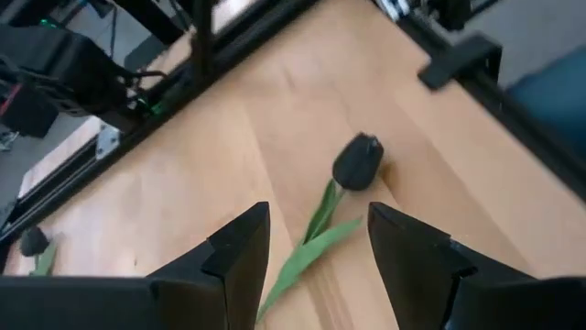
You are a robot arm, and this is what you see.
Input: How far off is the spot at pixel (356, 247) from whoever took this picture? A rough figure will do. Answer in a sentence.
Output: The spot at pixel (356, 247) sits about 23 cm away.
Input: Distance of the spot at pixel (132, 127) from camera < 100 cm? Yes or no?
Output: Yes
Input: Now determine: the spot at pixel (338, 223) or the spot at pixel (214, 179), which is farther from the camera? Tell me briefly.
Output: The spot at pixel (214, 179), I'd say.
Input: I want to know how far the spot at pixel (132, 127) is from the spot at pixel (356, 247). A rough figure will do. Answer in a sentence.
Output: I get 38 cm.
Input: In this image, which is closer: the spot at pixel (149, 248) or the spot at pixel (486, 160)? Tell me briefly.
Output: the spot at pixel (486, 160)
Input: How much is the distance from the spot at pixel (149, 248) to the spot at pixel (338, 223)? A rough figure will do. Tell me briefly.
Output: Approximately 24 cm.
Input: How far does the camera sit from the spot at pixel (417, 259)? A rough figure will do. Answer in a sentence.
Output: Its depth is about 8 cm.
